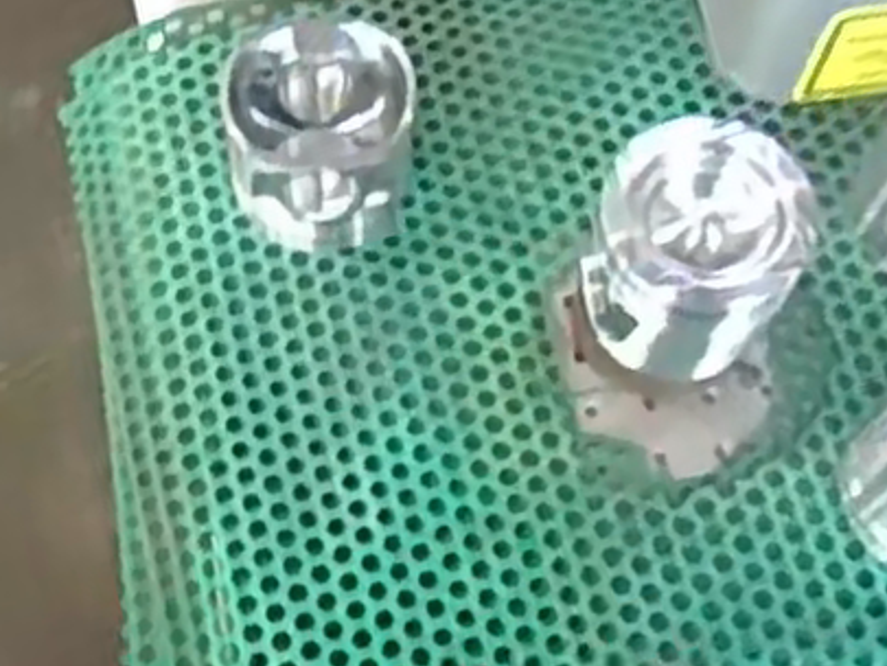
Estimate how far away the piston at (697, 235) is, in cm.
59.5
